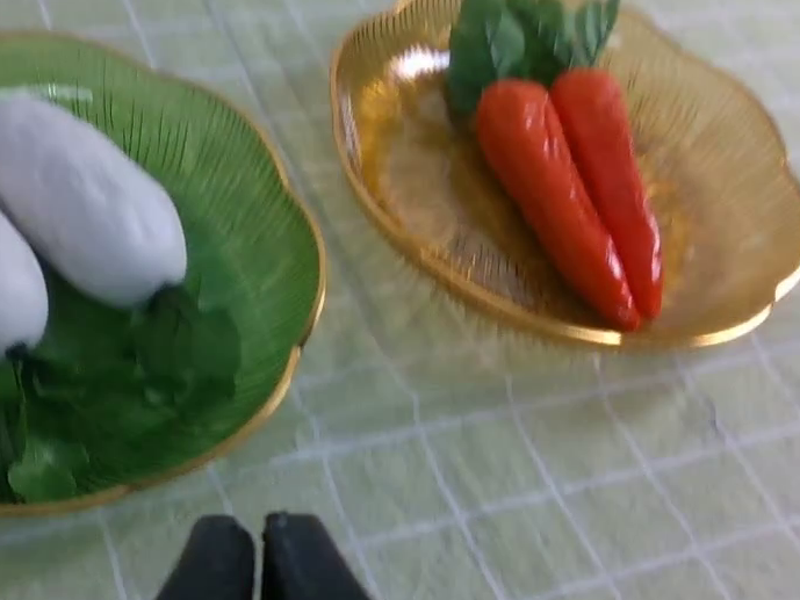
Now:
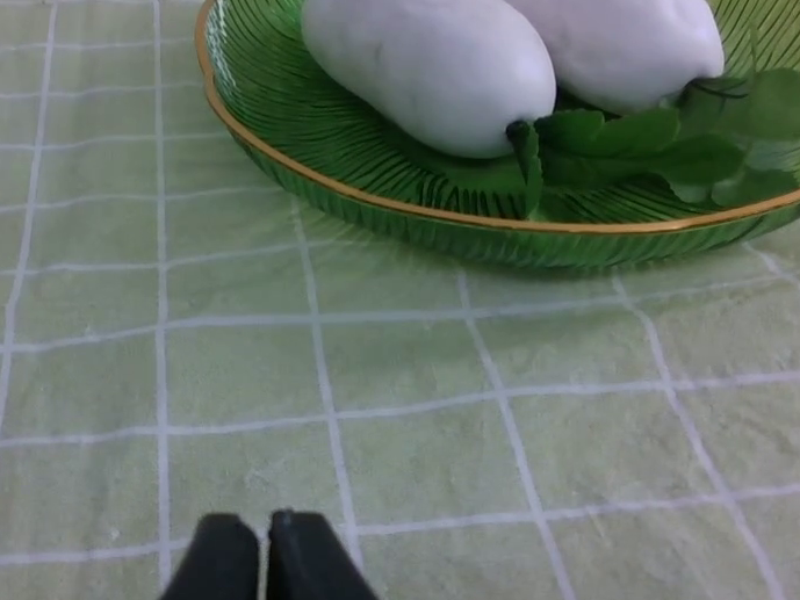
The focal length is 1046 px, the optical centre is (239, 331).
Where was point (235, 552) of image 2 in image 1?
on the gripper
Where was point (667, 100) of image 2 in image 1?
[138, 308]
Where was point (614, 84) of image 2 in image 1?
[98, 291]
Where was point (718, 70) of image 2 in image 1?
[179, 275]
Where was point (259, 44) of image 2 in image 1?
out of view
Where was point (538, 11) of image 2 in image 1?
[35, 218]
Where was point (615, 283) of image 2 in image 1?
[95, 501]
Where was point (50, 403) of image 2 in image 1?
out of view
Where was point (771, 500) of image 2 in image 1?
out of view
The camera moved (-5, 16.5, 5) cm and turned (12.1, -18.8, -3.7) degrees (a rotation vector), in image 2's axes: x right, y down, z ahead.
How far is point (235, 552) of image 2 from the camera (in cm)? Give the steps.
Match in image 1: it moves with the camera, so can't triangulate
Depth by eye ≈ 10.3 cm
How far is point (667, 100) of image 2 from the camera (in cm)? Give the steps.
Match in image 1: (138, 308)
Lens distortion: small
Corrected for the turn = (138, 308) rotated by (-12.1, 18.8, 3.7) degrees = (483, 540)
Parallax in y = 540 - 100 = 440 px
Pixels from centre = 540 - 331 = 209 px
Depth = (focal length × move down - pixels from centre × move ahead) / parallax = (1046 × 16.5 - 209 × 5) / 440 = (17259 - 1045) / 440 = 16214 / 440 = 36.9 cm
